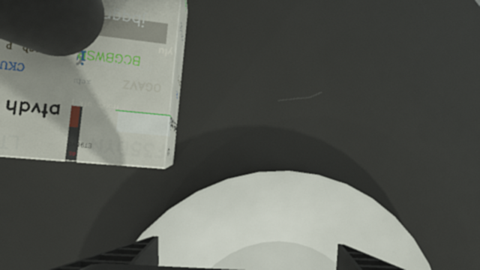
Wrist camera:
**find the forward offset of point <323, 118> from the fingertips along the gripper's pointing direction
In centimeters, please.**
12

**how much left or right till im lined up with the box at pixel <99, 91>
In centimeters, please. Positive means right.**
-9

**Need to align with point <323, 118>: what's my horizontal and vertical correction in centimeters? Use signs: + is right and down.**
(+6, -6)

